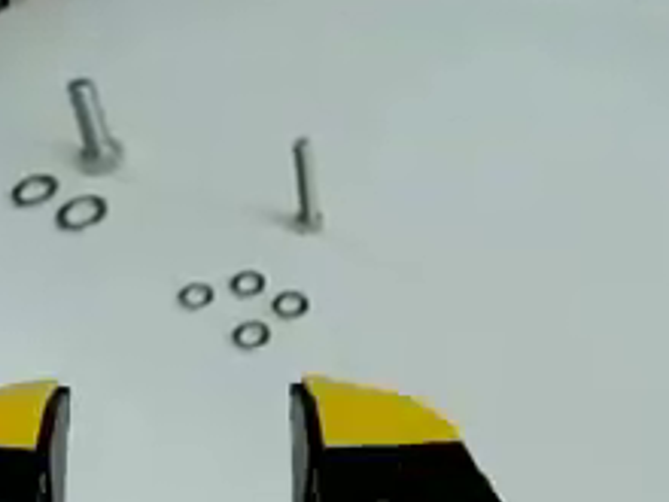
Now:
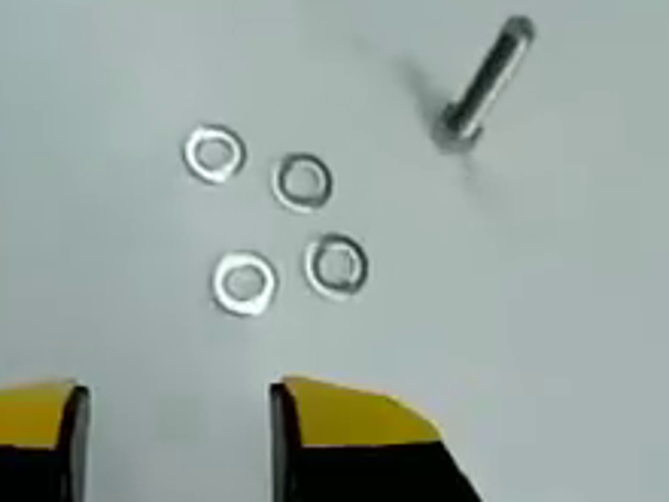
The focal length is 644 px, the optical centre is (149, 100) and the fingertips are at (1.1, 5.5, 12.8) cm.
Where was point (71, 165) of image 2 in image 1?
[119, 342]
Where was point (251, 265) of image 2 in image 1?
[246, 329]
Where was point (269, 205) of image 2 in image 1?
[236, 301]
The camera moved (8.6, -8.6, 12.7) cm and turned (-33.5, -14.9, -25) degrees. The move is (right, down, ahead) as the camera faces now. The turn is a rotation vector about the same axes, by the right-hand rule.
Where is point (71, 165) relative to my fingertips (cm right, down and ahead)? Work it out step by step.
Same point in image 1: (119, 342)
Lens distortion: small
Without the rotation = (119, 342) rotated by (33.5, 14.9, 25) degrees = (271, -35)
Parallax in x = 271 − 71 = 200 px
Pixels from centre = 271 − 149 = 122 px
Depth = (focal length × move right − pixels from centre × move ahead) ÷ parallax = (644 × 8.6 − 122 × 12.7) ÷ 200 = (5538.4 − 1549.4) ÷ 200 = 3989 ÷ 200 = 19.9 cm
Right of the camera = (x − centre x) × depth ÷ focal length = (71 − 149) × 19.9 ÷ 644 = -2.4 cm
Down from the camera = (y − centre y) × depth ÷ focal length = (165 − 100) × 19.9 ÷ 644 = 2.0 cm
From the fingertips = (right, down, depth) − fingertips = (-2.4, 2.0, 19.9) − (1.1, 5.5, 12.8) = (-3.5, -3.5, 7.1) cm
Is that point where the fingertips would close? no
